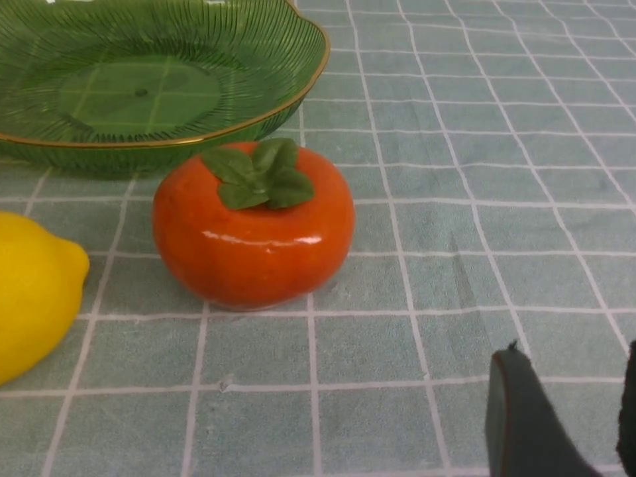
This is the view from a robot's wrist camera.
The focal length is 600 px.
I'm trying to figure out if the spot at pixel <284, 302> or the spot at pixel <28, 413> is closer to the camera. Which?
spot at pixel <28, 413>

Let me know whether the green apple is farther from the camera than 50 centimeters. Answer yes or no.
can't see any green apple

